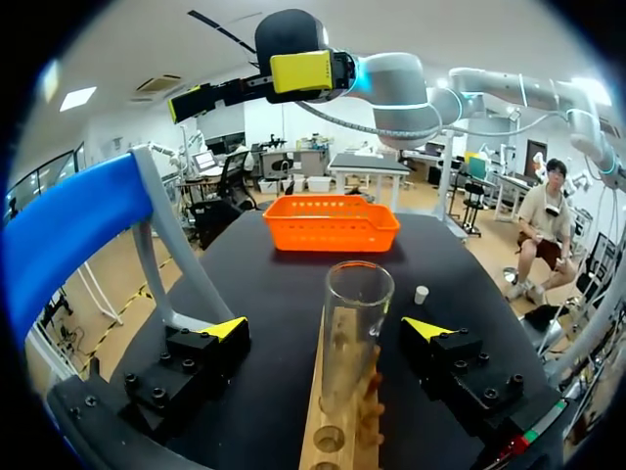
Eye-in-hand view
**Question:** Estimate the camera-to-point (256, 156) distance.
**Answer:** 172.8 inches.

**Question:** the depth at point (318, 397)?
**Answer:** 4.9 inches.

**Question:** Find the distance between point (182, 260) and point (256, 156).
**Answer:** 193.5 inches.

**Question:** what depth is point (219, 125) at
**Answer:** 180.7 inches.

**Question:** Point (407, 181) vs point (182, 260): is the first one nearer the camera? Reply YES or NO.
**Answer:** NO.

